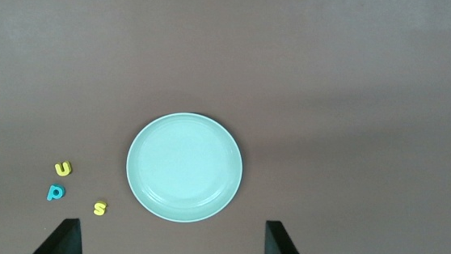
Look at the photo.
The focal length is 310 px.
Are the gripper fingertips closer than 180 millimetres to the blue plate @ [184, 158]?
no
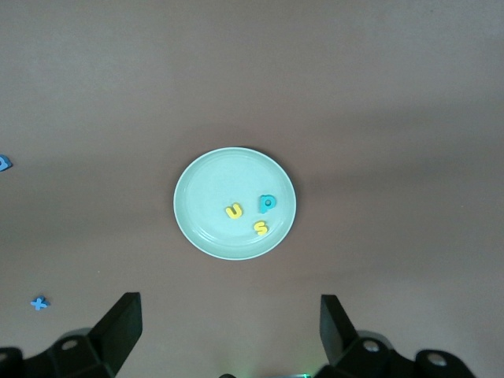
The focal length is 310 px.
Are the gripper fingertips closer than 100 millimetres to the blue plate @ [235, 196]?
no
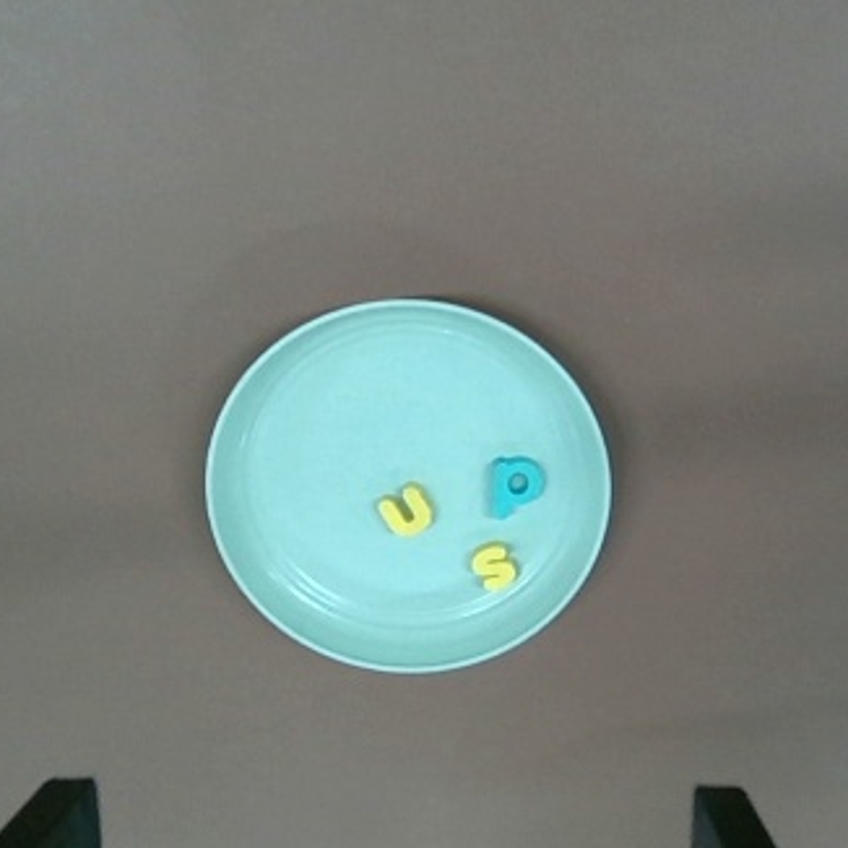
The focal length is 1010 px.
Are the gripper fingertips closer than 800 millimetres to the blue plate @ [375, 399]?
yes
